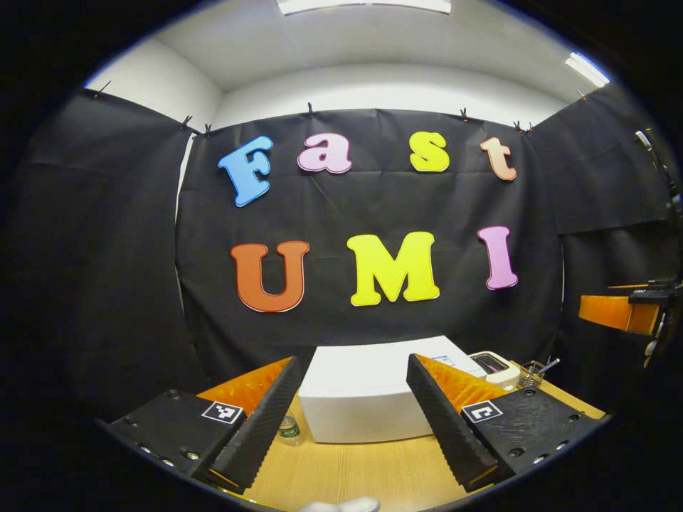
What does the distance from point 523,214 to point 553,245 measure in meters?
0.233

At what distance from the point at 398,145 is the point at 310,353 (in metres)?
1.007

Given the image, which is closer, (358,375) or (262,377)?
(262,377)

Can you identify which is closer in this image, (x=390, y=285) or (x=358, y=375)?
(x=358, y=375)

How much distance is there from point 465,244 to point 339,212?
514 mm

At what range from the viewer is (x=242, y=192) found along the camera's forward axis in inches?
32.35

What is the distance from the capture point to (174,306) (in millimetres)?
684

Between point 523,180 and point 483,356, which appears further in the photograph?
point 523,180

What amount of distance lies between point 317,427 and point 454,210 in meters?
0.922

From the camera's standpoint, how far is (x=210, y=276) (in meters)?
0.766

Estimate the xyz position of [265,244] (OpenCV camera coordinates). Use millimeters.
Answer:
(-284, -50, 808)

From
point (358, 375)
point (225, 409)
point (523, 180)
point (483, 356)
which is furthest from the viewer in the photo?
point (523, 180)

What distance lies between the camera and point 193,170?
0.816 m

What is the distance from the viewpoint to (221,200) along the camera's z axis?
2.684ft

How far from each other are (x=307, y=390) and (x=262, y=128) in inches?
44.11

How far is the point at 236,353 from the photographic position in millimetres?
745

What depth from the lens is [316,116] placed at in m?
0.862

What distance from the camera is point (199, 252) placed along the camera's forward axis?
77.0cm

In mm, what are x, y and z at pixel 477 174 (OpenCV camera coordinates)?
(587, -412, 811)

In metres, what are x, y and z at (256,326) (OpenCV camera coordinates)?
(-0.316, 0.292, 0.759)

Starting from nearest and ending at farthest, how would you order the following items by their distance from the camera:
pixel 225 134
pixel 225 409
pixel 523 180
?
1. pixel 225 409
2. pixel 523 180
3. pixel 225 134

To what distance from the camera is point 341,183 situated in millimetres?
830

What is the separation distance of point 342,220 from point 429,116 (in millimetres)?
759
